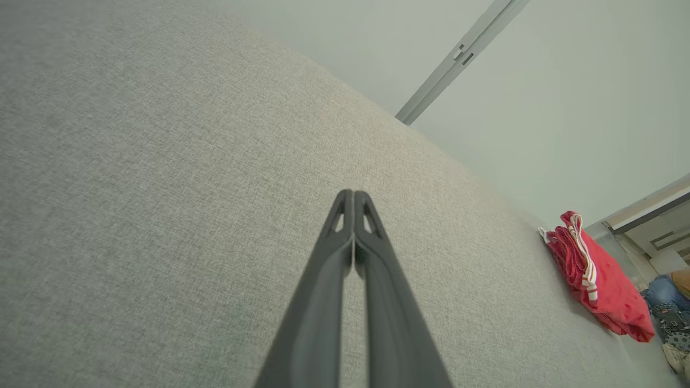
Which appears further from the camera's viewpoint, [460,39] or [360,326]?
[460,39]

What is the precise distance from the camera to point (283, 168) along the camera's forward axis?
220mm

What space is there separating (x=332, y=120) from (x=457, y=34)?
52.0 cm

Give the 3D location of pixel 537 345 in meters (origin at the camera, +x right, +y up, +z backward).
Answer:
(0.209, -0.176, -0.277)

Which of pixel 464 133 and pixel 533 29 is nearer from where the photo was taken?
pixel 533 29

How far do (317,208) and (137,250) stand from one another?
0.119 m

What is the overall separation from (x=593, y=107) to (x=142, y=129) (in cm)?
103.8

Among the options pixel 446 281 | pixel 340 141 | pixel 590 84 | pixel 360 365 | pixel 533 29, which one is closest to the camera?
pixel 360 365

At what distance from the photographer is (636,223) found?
2868 millimetres

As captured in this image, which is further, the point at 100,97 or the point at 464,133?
the point at 464,133

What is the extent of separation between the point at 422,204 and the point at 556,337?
0.233m

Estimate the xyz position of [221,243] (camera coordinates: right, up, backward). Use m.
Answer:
(-0.077, -0.036, -0.160)

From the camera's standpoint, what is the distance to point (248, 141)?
0.216 meters

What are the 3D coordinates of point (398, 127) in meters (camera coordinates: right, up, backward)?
(0.084, 0.093, -0.427)

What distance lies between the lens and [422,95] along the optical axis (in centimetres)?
73.5

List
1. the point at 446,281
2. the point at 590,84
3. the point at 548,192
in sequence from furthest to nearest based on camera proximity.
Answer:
the point at 548,192 → the point at 590,84 → the point at 446,281

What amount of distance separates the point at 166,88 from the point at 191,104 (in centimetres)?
2.2

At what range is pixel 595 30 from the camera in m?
0.610

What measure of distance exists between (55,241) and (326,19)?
26.12 inches

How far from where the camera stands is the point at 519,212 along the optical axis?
1.716ft

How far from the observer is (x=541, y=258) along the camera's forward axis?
1.386 feet

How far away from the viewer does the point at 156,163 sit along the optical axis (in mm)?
165

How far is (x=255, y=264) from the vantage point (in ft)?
0.540
